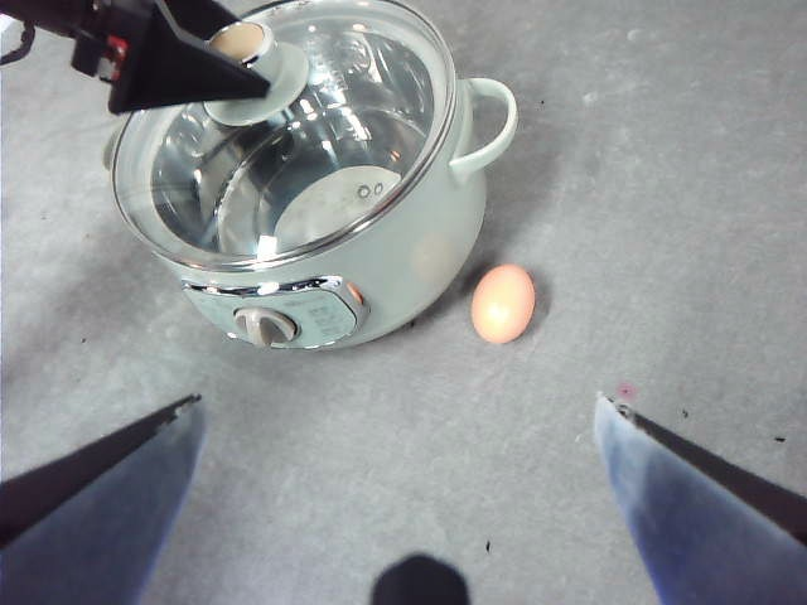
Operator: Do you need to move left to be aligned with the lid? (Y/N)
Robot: Y
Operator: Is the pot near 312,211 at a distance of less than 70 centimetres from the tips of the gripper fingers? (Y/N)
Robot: Y
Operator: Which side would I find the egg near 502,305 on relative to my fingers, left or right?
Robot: Right
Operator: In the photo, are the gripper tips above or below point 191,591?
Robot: Above
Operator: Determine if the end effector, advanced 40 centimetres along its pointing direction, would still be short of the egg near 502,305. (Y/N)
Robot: N
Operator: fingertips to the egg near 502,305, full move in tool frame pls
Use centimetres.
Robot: 6.1 centimetres to the right / 7.0 centimetres down / 24.3 centimetres forward
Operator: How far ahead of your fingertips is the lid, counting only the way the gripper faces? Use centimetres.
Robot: 35.1 centimetres
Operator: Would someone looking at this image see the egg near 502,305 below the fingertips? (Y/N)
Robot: N
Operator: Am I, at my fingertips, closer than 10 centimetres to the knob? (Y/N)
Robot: N
